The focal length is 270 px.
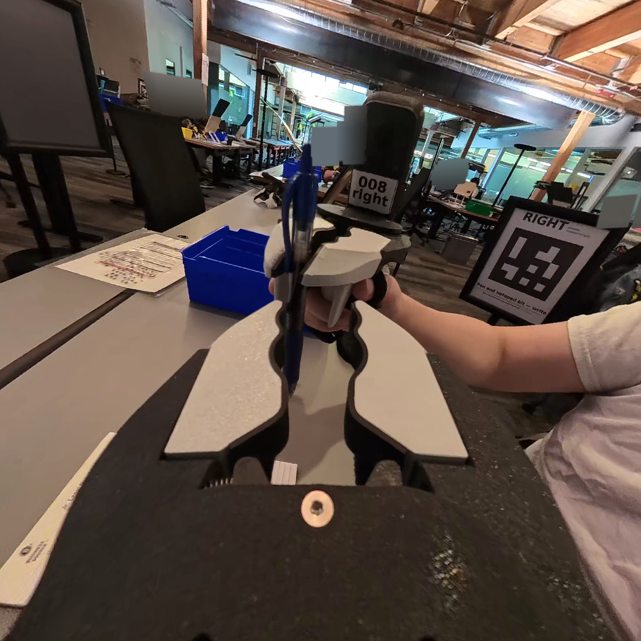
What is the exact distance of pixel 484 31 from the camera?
448.9cm

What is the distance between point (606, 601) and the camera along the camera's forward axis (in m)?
0.269

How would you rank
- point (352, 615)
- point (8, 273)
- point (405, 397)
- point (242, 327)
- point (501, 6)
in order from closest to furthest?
1. point (352, 615)
2. point (405, 397)
3. point (242, 327)
4. point (8, 273)
5. point (501, 6)

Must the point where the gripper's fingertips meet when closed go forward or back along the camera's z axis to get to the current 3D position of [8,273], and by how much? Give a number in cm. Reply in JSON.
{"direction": "forward", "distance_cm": 138.3}

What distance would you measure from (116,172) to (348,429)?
5.363m

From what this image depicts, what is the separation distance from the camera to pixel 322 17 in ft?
14.141

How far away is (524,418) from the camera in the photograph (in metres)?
1.629

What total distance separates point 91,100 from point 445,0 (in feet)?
21.007

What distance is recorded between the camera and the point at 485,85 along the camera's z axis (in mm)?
4896

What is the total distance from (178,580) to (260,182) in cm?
200.7

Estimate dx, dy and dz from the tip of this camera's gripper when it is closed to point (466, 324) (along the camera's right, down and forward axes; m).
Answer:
(0.195, 0.013, 0.215)

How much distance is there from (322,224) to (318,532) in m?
0.170

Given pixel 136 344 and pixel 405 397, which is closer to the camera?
pixel 405 397

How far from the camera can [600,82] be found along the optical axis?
4.370 meters

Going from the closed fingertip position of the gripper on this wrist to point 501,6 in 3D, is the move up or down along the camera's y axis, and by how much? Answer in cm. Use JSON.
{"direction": "up", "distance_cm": 478.9}

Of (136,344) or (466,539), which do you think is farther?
(136,344)

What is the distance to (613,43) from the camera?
364.5 centimetres

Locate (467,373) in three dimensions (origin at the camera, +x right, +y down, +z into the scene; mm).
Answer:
(199, 72, 364)

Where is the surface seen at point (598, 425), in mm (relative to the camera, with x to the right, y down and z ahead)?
(335, 126, 324)

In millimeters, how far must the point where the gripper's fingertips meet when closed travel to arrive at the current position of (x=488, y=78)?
6707

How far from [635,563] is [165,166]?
1572 millimetres

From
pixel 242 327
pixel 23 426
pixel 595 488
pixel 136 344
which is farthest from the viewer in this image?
pixel 136 344

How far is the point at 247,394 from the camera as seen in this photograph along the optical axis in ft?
0.252

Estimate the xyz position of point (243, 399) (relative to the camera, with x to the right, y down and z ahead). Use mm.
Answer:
(-22, 22, 75)

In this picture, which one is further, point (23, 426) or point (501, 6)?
point (501, 6)

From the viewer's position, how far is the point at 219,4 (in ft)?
15.196

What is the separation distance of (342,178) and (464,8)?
550.0 centimetres
